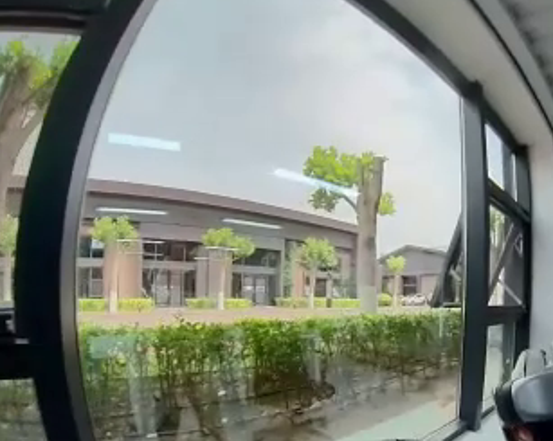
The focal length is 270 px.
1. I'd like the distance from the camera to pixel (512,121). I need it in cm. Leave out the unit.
145.5
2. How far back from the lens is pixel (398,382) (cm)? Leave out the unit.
87.9
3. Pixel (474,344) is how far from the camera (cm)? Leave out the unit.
93.7
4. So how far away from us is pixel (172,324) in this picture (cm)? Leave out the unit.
76.0
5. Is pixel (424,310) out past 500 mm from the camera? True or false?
true
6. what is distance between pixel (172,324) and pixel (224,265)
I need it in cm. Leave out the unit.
22.1
